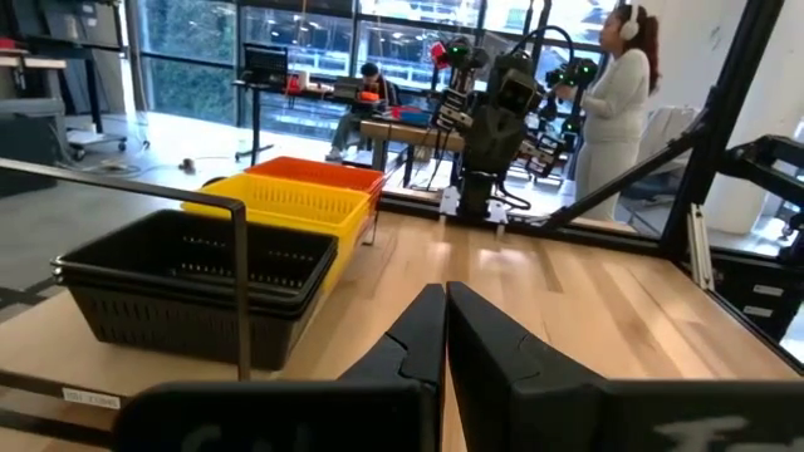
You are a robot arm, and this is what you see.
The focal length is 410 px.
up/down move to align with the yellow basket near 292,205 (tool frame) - Down 7.4 centimetres
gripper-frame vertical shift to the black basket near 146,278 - Down 5.6 centimetres
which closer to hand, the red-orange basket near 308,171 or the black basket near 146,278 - The black basket
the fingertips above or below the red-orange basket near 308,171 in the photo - Below
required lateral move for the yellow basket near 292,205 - Left
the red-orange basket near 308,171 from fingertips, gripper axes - Left 13.3 centimetres / down 4.9 centimetres / forward 40.4 centimetres
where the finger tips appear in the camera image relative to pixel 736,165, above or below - Below
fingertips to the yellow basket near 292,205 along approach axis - 34.2 centimetres
